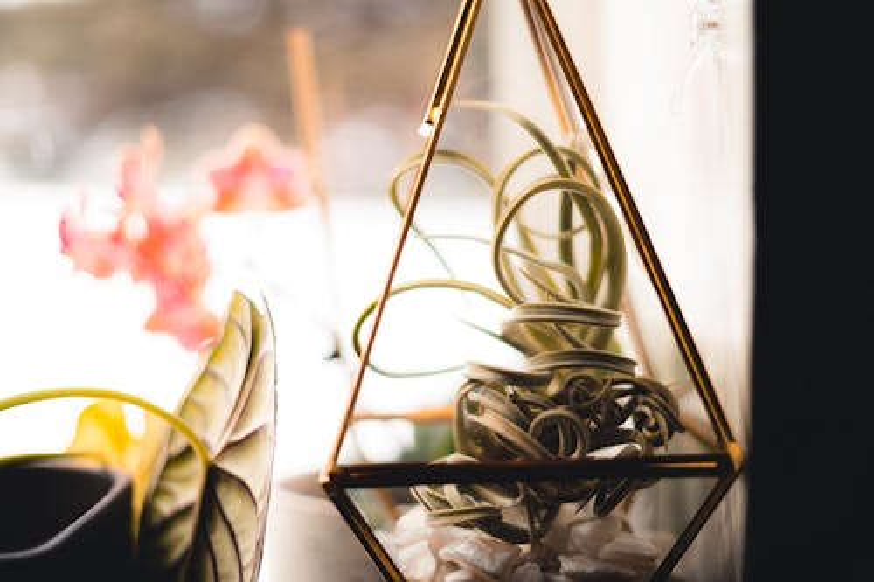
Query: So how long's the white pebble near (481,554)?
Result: Roughly 1.0 inches
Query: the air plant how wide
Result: Roughly 4.1 inches
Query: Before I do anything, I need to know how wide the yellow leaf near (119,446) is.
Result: Roughly 1.5 inches
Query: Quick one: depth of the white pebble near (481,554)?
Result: Roughly 20.6 inches
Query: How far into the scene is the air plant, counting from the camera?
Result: Roughly 21.3 inches
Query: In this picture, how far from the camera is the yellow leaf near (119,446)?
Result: Roughly 24.6 inches
